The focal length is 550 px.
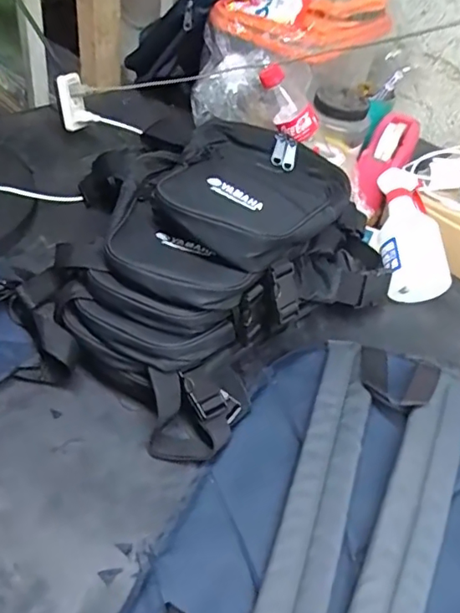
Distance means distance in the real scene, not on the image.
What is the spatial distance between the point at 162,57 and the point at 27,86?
25.92 inches

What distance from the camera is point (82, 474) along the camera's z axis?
49.1cm

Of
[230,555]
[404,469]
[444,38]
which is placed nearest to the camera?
[230,555]

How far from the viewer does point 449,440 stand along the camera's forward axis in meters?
0.523

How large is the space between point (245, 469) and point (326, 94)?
23.87 inches

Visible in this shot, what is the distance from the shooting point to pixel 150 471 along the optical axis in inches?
19.77

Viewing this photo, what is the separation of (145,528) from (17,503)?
0.366ft

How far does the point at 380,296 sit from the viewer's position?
0.669m

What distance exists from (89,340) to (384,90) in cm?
66.7

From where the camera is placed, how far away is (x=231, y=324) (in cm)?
53.5

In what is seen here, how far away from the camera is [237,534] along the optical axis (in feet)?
1.506

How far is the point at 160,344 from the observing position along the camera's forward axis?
503 millimetres

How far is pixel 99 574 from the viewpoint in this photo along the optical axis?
1.415ft

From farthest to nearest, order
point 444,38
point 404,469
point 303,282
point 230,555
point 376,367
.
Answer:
point 444,38
point 303,282
point 376,367
point 404,469
point 230,555

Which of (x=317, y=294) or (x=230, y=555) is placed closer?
(x=230, y=555)

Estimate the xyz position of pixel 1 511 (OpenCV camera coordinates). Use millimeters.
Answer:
(-192, 172, 458)

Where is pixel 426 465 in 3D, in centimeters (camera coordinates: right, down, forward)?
(18.0, 14.6, 49.8)

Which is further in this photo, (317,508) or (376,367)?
(376,367)

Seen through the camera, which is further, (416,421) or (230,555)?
(416,421)

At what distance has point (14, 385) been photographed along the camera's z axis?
21.33 inches

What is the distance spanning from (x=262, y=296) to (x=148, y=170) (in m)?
0.212

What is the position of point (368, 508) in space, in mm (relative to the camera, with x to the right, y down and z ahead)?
(121, 176, 472)

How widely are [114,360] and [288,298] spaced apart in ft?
0.597
